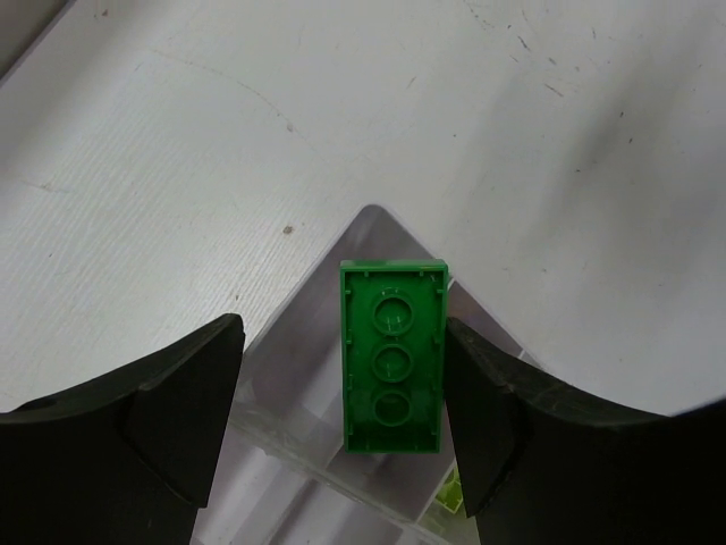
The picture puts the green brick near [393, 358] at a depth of 13.4 centimeters.
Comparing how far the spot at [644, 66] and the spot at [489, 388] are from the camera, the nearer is the spot at [489, 388].
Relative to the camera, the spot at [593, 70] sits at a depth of 34.3 centimeters.
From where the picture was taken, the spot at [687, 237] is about 32.6 centimeters away.
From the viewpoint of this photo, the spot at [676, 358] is 31.0 centimeters away.
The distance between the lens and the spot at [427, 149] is 32.0 centimeters.
